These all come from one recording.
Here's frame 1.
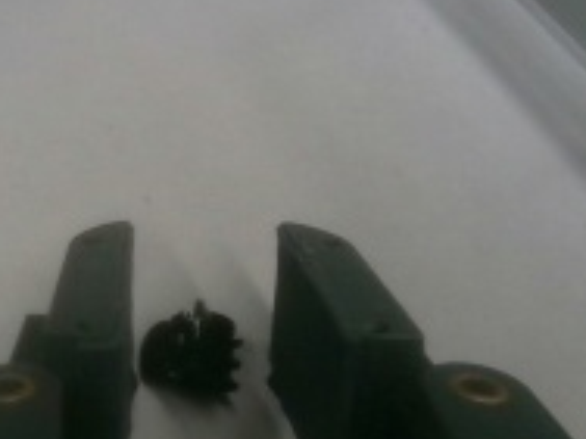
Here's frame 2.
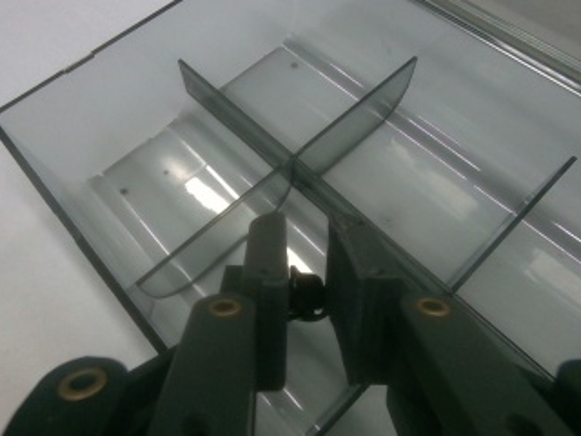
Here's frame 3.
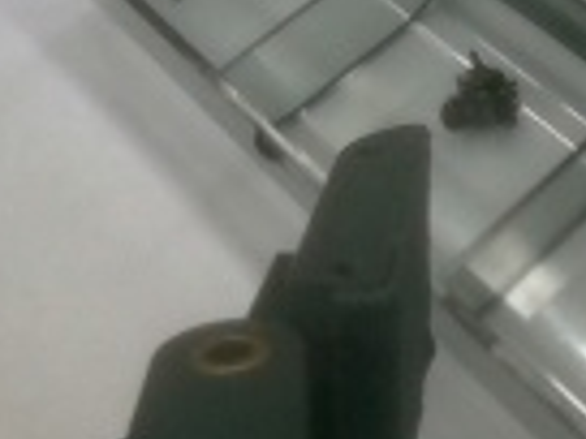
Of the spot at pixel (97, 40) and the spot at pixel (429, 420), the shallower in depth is the spot at pixel (429, 420).
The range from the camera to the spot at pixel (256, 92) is 7.2 inches.
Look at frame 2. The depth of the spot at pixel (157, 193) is 5.8 inches.
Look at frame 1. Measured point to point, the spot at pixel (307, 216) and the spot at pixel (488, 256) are 1.3 inches apart.
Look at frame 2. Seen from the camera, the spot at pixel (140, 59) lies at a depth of 7.0 inches.
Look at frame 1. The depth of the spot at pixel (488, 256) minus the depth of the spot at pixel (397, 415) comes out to 2.3 inches.
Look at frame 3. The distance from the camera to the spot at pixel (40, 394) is 7.4 inches.
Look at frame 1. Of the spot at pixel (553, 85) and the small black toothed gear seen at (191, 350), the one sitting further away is the spot at pixel (553, 85).
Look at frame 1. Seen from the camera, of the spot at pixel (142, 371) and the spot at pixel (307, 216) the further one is the spot at pixel (307, 216).
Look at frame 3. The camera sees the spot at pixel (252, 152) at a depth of 7.8 inches.
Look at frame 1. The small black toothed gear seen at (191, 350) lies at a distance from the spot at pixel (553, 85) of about 4.0 inches.
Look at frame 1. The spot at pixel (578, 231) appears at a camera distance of 5.5 inches.
